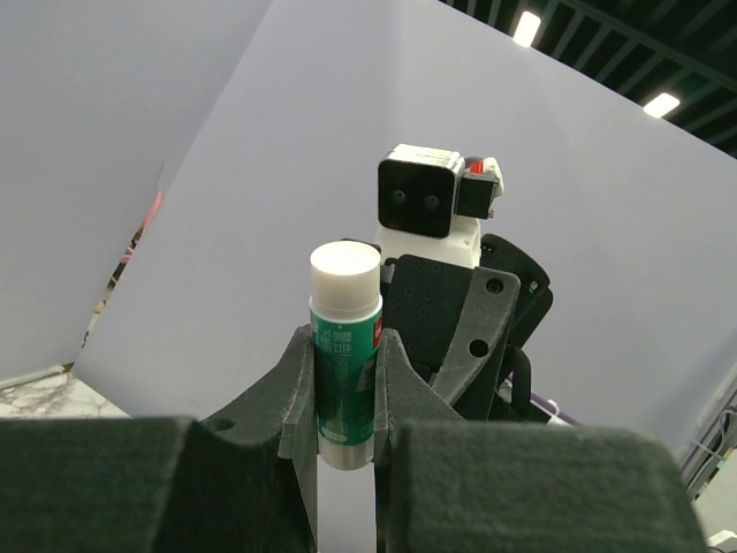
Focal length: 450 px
Checking the spot at (x=55, y=19) against the green glue stick at (x=347, y=358), the farther from the camera turns out to be the spot at (x=55, y=19).
The distance between the lens and the spot at (x=485, y=394) is 20.1 centimetres.
The camera sees the spot at (x=461, y=107) at a depth of 78.2 centimetres.
In the real scene, the spot at (x=55, y=19) and the spot at (x=678, y=171) are separated by 91.4 centimetres, point to point.
The picture puts the spot at (x=106, y=269) at a depth of 87.0 centimetres.
Of the two, the spot at (x=678, y=171) and the spot at (x=222, y=285), the one nearest the camera is the spot at (x=678, y=171).
